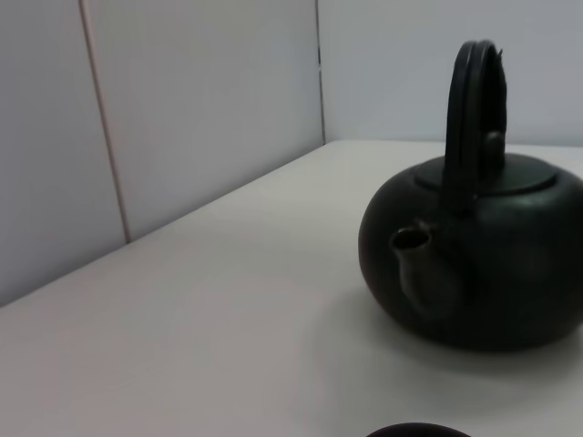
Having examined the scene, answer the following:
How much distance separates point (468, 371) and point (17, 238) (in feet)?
1.051

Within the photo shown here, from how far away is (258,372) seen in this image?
29.8 centimetres

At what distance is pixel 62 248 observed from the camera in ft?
1.454

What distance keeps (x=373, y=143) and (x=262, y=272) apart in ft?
1.368

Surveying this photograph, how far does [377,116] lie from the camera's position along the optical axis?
78.3 cm

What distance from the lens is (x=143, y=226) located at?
20.39 inches

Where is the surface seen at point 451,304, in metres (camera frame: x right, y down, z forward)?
(0.077, 0.039, 0.260)

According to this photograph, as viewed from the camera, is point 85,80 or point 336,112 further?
point 336,112

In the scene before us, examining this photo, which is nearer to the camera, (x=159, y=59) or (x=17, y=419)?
(x=17, y=419)

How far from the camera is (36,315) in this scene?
385 millimetres

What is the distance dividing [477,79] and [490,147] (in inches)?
1.73

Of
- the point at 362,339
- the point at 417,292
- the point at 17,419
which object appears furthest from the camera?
the point at 362,339

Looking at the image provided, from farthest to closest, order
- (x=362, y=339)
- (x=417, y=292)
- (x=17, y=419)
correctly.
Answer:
(x=362, y=339)
(x=17, y=419)
(x=417, y=292)

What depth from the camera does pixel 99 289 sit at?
16.38 inches

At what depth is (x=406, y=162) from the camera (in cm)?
67.1

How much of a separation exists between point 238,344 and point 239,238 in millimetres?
170

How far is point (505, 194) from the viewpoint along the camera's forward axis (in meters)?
0.271

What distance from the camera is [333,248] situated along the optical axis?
1.464 feet

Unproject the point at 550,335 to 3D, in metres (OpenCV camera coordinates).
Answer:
(0.132, 0.057, 0.278)

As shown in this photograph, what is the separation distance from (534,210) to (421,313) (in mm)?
72

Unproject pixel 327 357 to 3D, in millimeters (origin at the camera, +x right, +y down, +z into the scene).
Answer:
(23, 75, 305)

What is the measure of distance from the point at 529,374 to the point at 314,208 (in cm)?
29.6

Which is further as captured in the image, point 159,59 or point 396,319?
point 159,59
